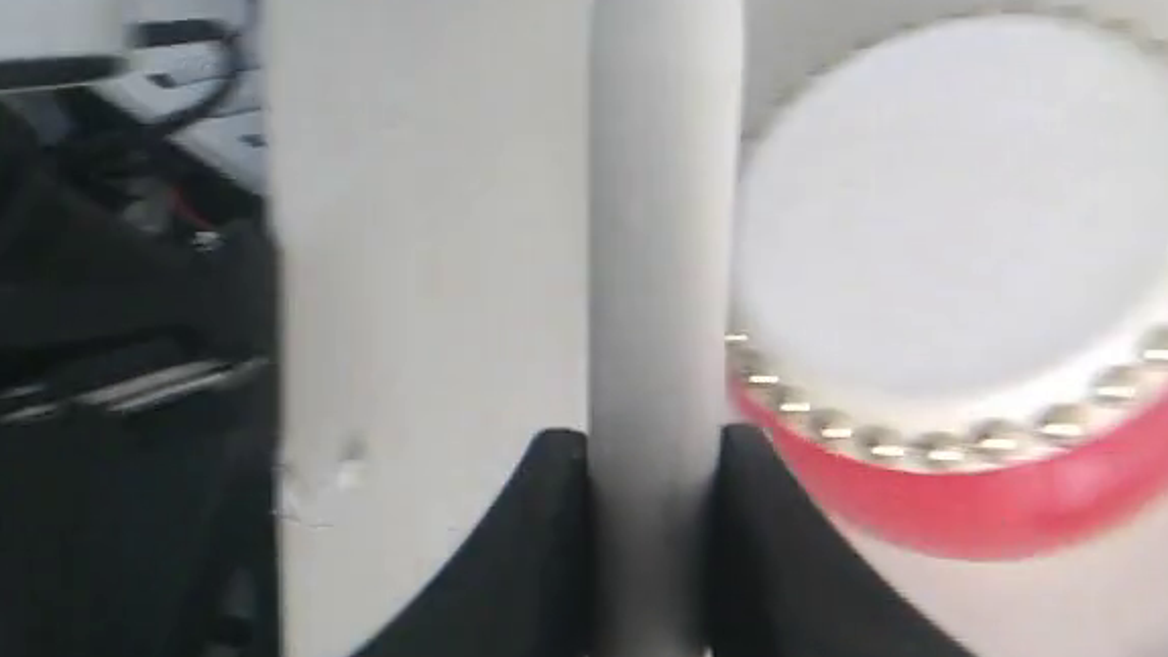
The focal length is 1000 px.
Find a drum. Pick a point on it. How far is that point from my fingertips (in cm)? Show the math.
Where the fingertips would meet: pixel (652, 508), depth ≈ 12.0 cm
Drum: pixel (1002, 314), depth ≈ 21.5 cm
Forward = object depth - fingertip depth = 21.5 - 12.0 = 9.5 cm
Right of the fingertips ≈ 7.6 cm
Down from the fingertips ≈ -1.5 cm
Distance = √(forward² + right² + down²) = √(9.5² + 7.6² + (-1.5)²) = 12.3 cm
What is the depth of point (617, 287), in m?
0.10
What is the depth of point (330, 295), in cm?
46.3
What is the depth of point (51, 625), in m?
0.40
